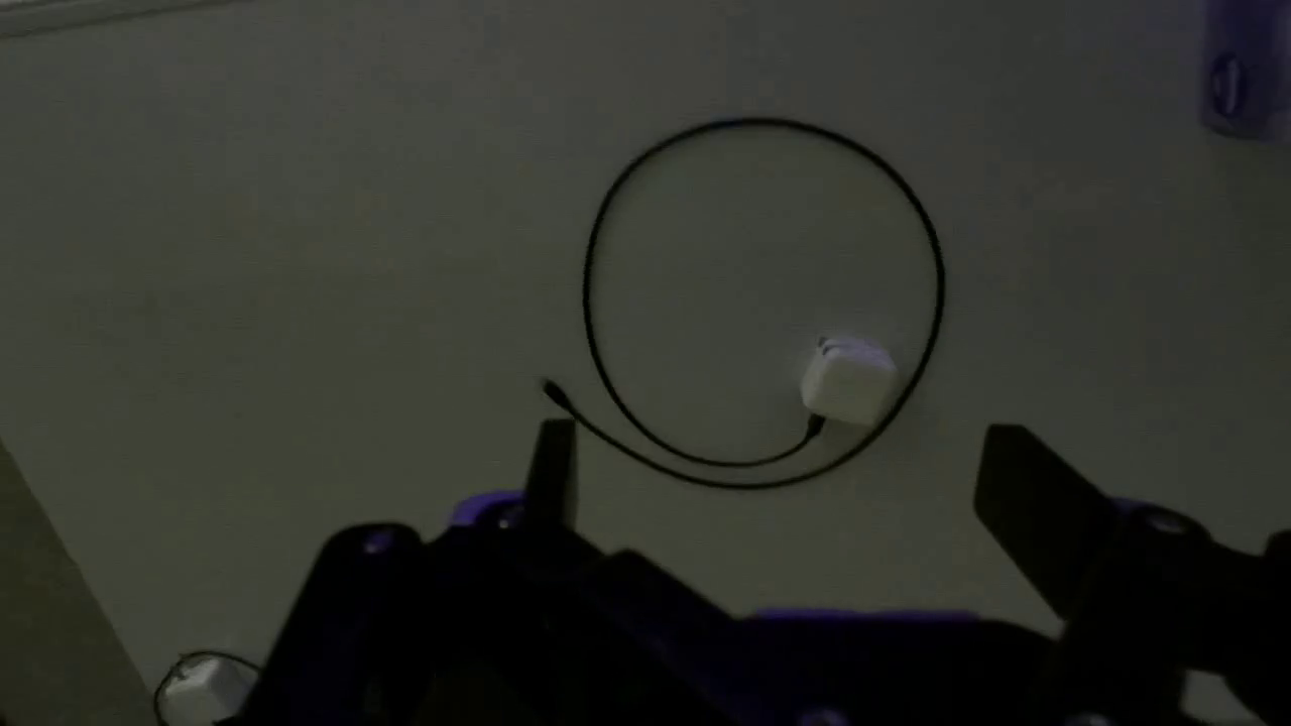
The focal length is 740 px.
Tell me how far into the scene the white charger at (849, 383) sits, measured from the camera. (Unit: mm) 441 mm
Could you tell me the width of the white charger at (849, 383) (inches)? 2.2 in
